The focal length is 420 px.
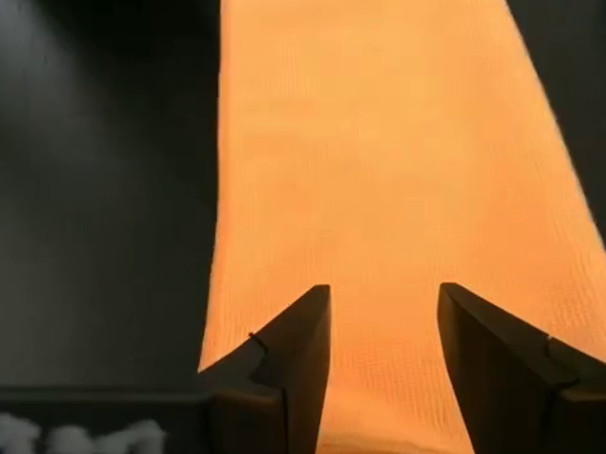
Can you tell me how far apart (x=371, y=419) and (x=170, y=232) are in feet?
0.395

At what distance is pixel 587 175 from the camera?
0.535 feet

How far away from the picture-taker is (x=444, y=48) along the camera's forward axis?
0.678 ft

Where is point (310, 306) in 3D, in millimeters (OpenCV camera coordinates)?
(2, 17, 89)

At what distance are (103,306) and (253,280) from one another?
0.069 m

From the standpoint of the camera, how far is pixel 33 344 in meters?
0.193

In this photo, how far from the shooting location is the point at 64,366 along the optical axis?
7.29 inches

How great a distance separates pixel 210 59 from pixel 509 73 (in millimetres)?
160

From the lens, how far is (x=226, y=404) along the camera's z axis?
1.51 inches

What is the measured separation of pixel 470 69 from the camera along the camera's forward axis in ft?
0.649

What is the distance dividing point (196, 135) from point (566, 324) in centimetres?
18.8

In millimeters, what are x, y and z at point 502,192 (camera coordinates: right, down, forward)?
(84, -14, 168)

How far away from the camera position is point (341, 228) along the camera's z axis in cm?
17.9

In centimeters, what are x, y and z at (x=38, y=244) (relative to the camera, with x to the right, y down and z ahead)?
(-12.7, 0.9, 21.5)

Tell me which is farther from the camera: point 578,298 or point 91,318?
point 91,318

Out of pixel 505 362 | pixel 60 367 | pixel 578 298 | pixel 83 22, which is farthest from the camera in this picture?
pixel 83 22

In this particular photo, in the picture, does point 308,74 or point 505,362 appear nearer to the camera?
point 505,362

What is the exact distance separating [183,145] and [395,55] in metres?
0.118

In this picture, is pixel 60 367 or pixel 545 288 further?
pixel 60 367

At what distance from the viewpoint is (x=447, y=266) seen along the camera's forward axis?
161 mm

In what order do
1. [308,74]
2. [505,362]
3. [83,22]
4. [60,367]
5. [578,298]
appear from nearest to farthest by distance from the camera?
[505,362] < [578,298] < [60,367] < [308,74] < [83,22]

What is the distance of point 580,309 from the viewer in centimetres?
14.3

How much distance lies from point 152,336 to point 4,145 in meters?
0.154
